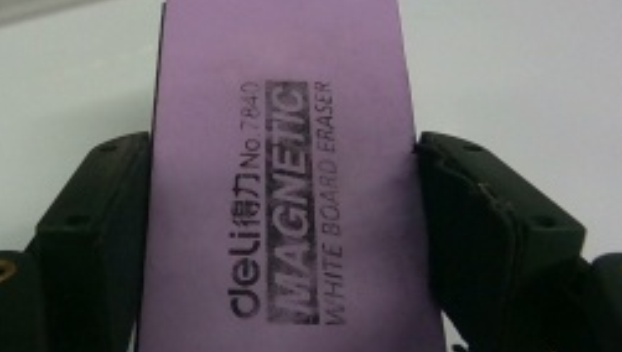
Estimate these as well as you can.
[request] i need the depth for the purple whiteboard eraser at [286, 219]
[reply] The camera is 9 cm from the purple whiteboard eraser at [286, 219].
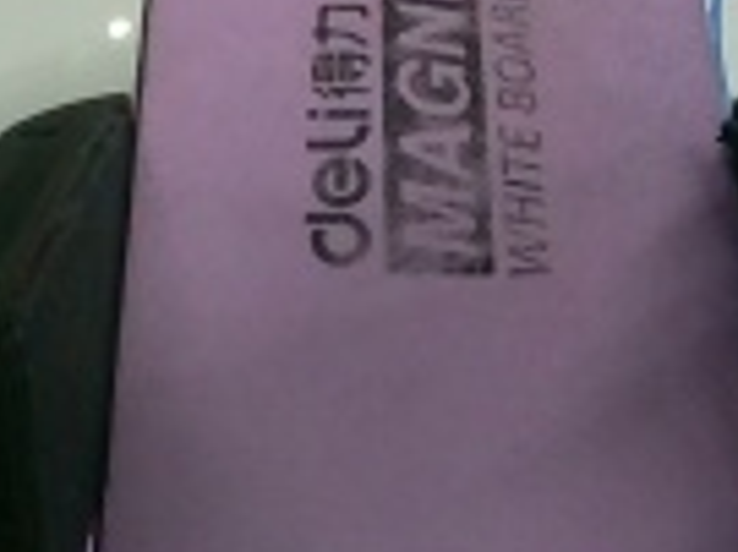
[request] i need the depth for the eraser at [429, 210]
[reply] The camera is 9 cm from the eraser at [429, 210].
